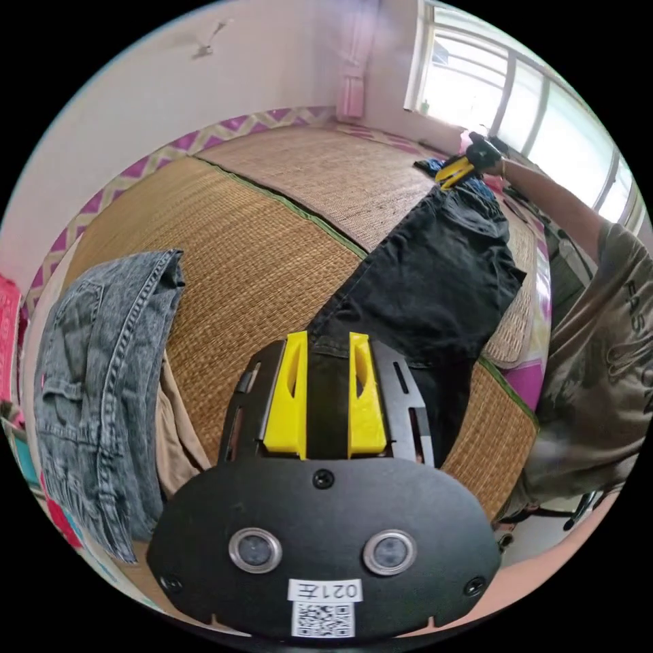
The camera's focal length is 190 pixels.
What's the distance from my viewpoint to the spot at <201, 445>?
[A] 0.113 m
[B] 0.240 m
[B] 0.240 m
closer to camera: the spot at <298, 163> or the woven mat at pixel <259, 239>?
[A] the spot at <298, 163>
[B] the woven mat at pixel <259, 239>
[B] the woven mat at pixel <259, 239>
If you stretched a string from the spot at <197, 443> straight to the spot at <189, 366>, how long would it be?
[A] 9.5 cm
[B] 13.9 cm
[B] 13.9 cm
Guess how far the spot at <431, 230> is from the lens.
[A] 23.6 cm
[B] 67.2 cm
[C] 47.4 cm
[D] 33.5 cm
[C] 47.4 cm
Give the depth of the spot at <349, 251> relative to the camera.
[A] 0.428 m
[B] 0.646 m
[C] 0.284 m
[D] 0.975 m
[A] 0.428 m
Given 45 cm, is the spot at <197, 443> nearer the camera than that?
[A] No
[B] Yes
[B] Yes
